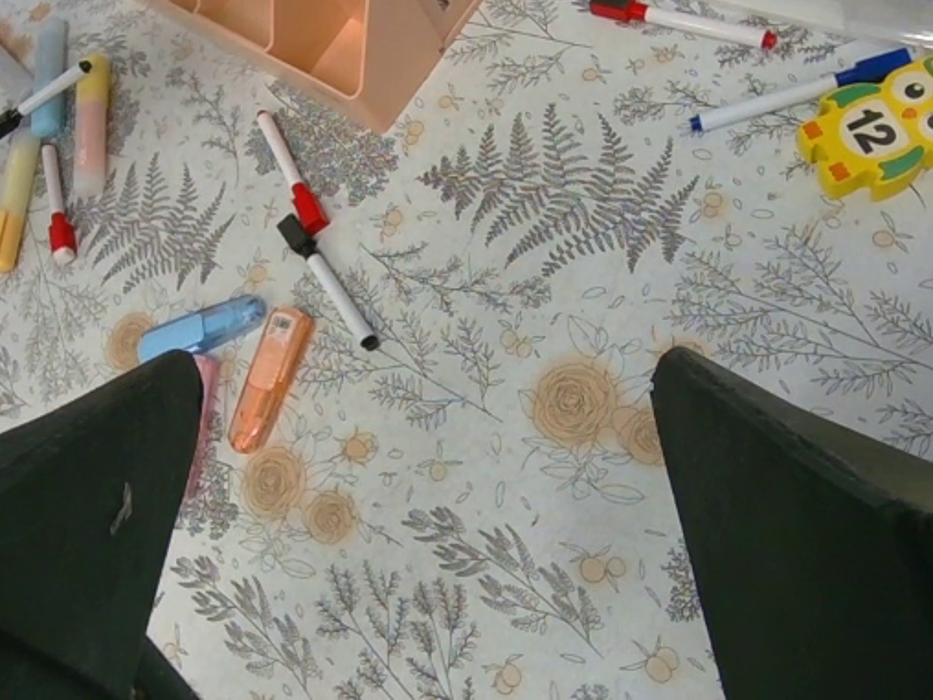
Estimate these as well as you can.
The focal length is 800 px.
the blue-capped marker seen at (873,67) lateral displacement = Right 22 centimetres.
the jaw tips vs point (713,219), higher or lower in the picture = Lower.
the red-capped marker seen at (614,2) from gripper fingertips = 36 centimetres.
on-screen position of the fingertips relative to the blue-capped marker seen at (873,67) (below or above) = Below.
